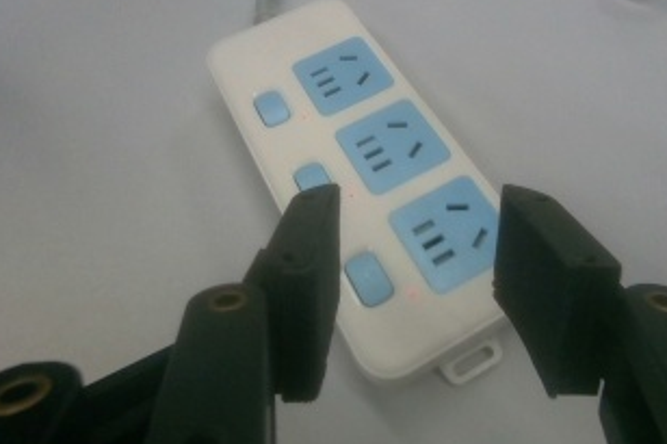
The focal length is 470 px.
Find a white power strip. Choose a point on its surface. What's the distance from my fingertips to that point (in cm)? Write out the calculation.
Where the fingertips would meet: pixel (415, 218), depth ≈ 11.2 cm
White power strip: pixel (338, 124), depth ≈ 18.6 cm
Forward = object depth - fingertip depth = 18.6 - 11.2 = 7.4 cm
Right of the fingertips ≈ -2.4 cm
Down from the fingertips ≈ -3.3 cm
Straight-line distance = sqrt(forward^2 + right^2 + down^2) = sqrt(7.4^2 + (-2.4)^2 + (-3.3)^2) = 8.5 cm
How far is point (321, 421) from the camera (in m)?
0.163
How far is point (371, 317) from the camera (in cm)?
15.0
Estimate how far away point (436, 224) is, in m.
0.164
